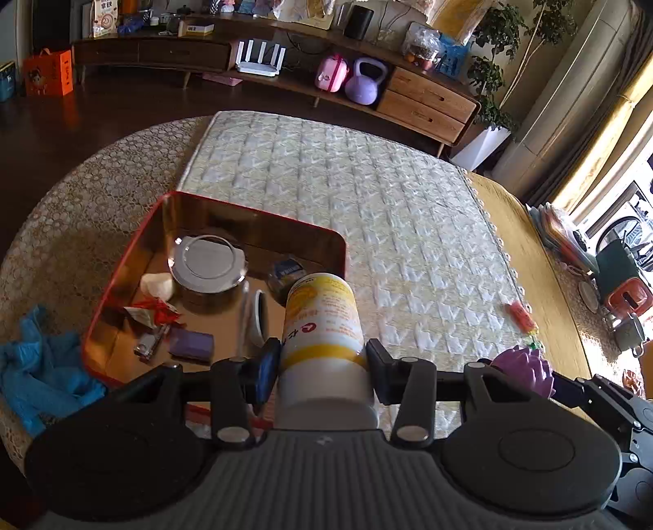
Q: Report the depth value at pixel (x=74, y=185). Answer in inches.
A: 11.9 inches
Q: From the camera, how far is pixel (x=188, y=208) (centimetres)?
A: 27.4 centimetres
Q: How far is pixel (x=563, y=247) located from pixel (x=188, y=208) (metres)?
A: 0.759 metres
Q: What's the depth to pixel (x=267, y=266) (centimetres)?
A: 31.1 centimetres
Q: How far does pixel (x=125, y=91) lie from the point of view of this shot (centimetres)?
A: 128.5 centimetres
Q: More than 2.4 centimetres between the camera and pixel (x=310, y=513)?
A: yes
